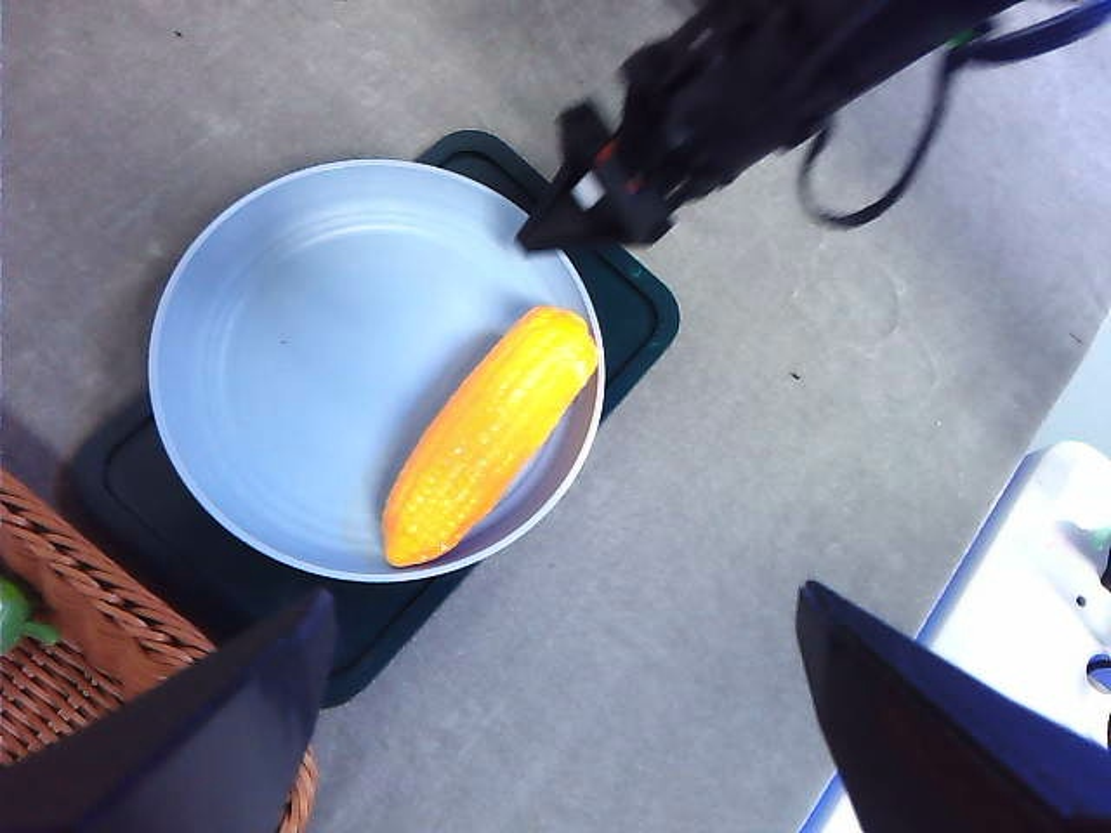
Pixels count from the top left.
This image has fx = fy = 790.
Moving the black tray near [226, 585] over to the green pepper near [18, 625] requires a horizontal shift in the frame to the left.
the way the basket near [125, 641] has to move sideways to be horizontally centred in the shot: right.
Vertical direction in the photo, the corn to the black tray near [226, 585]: down.
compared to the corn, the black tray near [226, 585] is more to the left in this shot.
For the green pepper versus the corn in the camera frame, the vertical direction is down.
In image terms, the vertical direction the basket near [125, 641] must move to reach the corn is up.
